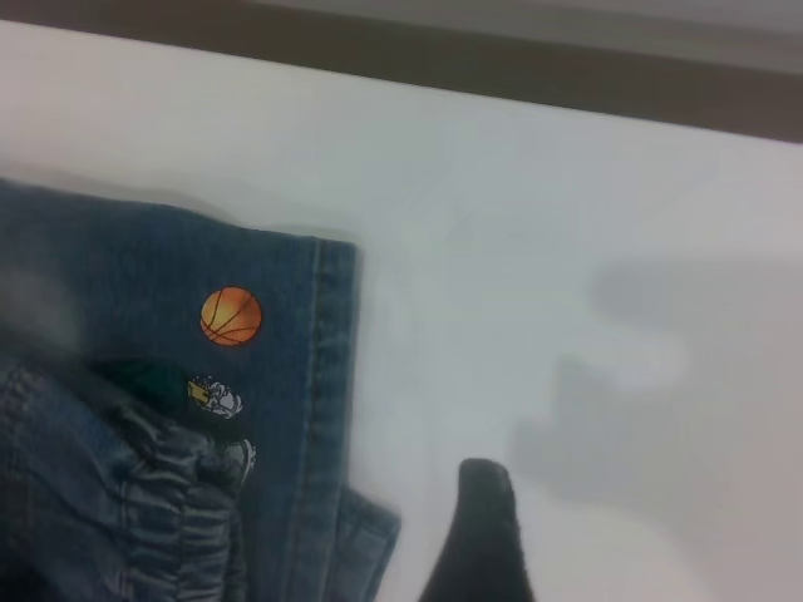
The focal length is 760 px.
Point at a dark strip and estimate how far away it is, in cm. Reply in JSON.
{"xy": [715, 97], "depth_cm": 37.7}
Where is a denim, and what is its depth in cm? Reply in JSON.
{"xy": [109, 281], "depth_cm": 37.6}
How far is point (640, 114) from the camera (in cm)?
37.9
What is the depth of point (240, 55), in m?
0.42
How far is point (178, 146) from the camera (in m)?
0.40
